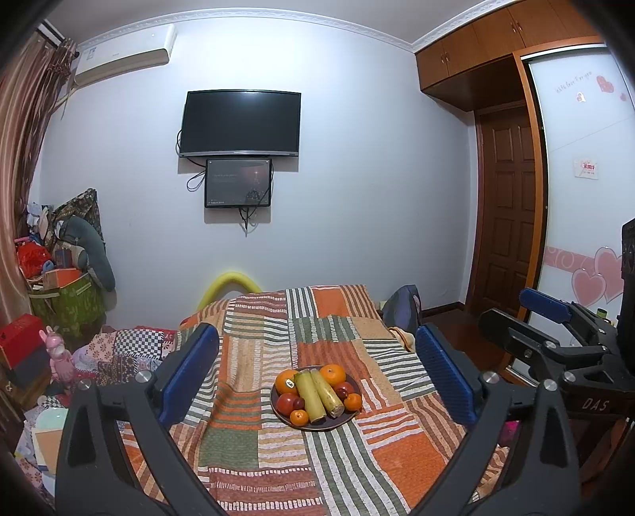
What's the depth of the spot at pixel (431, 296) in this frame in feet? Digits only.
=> 6.8
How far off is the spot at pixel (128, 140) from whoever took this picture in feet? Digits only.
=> 3.6
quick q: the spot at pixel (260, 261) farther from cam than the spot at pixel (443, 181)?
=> no
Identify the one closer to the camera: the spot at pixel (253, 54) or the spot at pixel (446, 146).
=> spot at pixel (253, 54)
